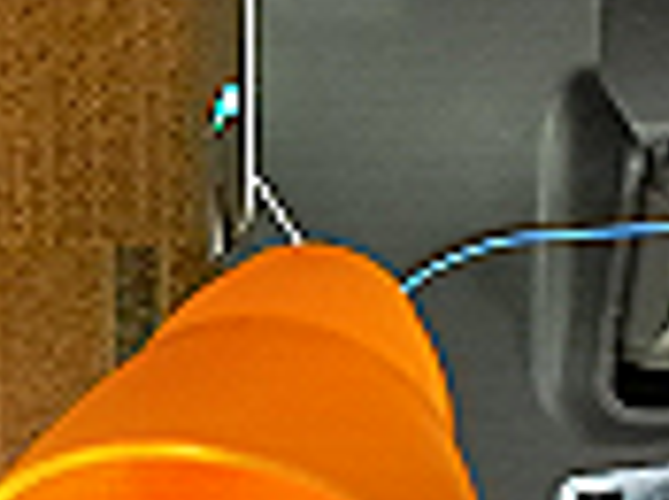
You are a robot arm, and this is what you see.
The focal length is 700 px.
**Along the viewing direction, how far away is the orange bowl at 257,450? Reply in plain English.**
Roughly 10.1 cm.

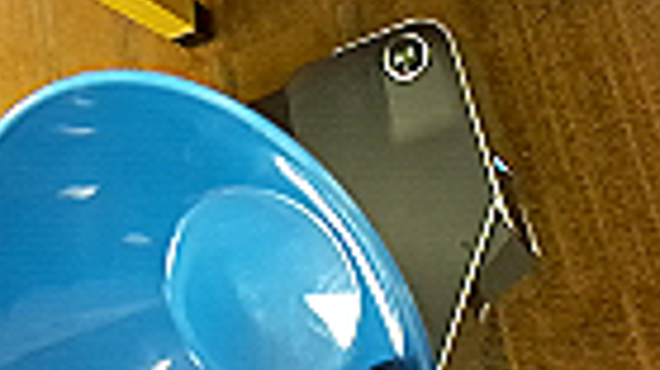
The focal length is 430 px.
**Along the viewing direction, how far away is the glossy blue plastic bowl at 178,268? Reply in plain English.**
Roughly 19.6 cm.

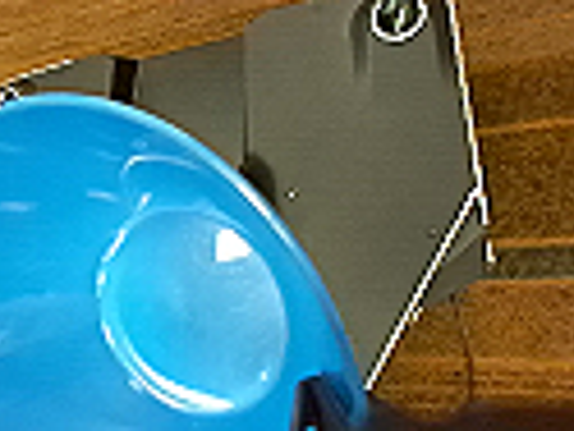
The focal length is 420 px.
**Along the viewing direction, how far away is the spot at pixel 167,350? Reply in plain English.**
Roughly 18.1 cm.

